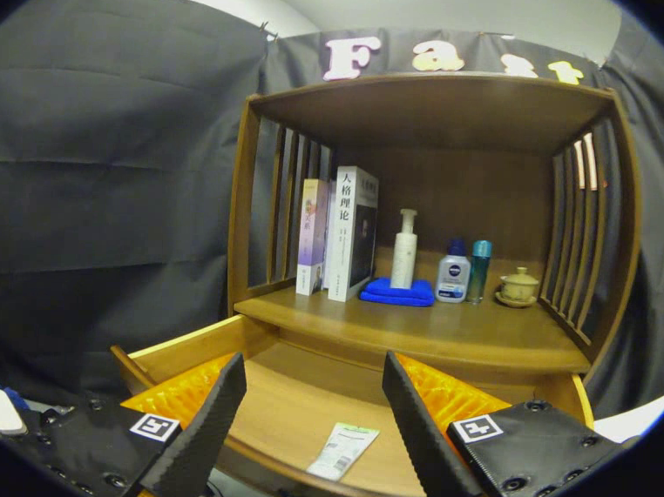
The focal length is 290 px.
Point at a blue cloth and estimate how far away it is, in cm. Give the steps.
Location: (414, 297)
Endpoints: (363, 290), (432, 293)
Span in the image = sqrt((432 - 363)^2 + (293 - 290)^2) = 69 px
Actual span ≈ 12.7 cm
Distance from the camera = focal length * actual span / span in the image = 290 * 12.7 / 69 = 53.4 cm
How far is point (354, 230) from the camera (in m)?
0.493
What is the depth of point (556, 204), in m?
0.444
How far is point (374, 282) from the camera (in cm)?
55.5
